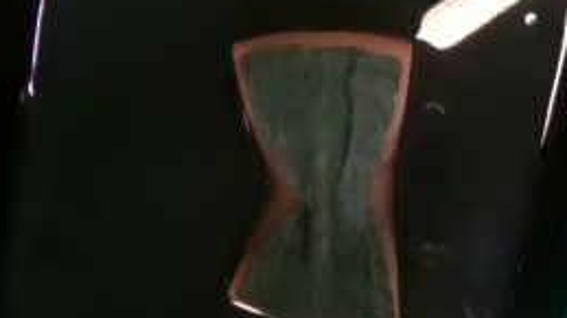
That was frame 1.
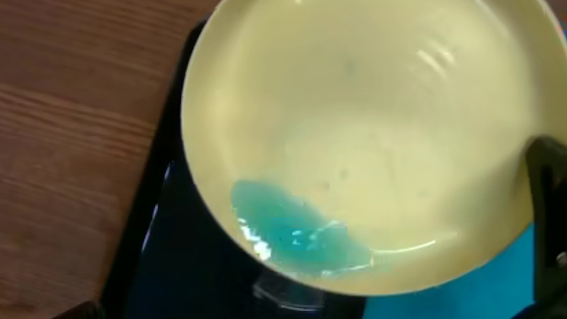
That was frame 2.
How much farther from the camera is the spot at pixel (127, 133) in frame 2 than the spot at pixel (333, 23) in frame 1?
14.5 cm
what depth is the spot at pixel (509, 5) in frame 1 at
22.5 cm
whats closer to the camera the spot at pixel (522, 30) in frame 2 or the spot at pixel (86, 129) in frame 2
the spot at pixel (522, 30) in frame 2
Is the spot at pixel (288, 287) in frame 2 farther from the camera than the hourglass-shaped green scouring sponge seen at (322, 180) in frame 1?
yes
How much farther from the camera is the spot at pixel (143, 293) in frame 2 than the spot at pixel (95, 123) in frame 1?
11.3 cm
